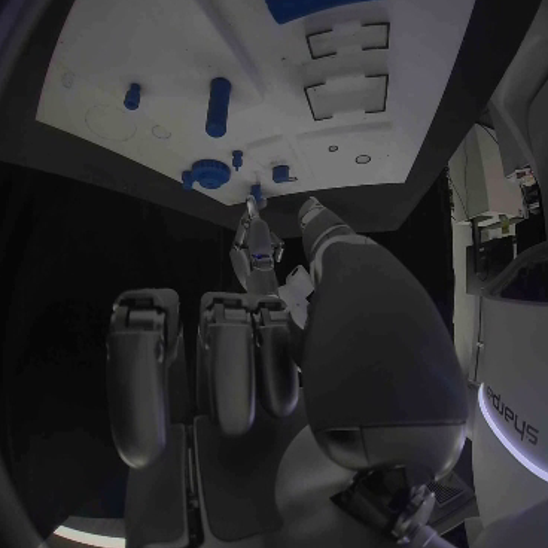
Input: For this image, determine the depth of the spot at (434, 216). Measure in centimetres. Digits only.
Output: 124.4
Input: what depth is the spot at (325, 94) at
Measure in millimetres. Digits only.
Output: 137
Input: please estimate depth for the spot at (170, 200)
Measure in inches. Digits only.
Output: 16.4
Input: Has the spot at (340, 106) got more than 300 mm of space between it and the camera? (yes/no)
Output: No.
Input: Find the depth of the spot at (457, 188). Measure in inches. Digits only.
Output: 48.2
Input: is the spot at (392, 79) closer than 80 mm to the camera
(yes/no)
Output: No.
